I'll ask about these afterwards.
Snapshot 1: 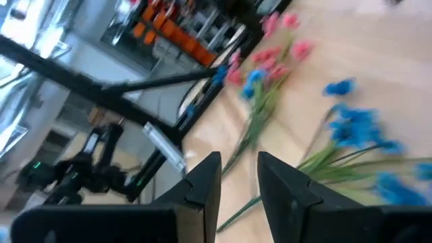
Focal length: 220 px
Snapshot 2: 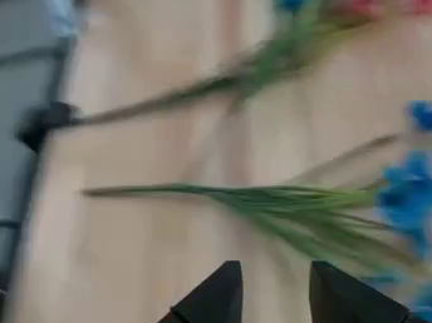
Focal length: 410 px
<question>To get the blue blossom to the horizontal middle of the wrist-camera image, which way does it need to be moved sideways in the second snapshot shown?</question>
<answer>left</answer>
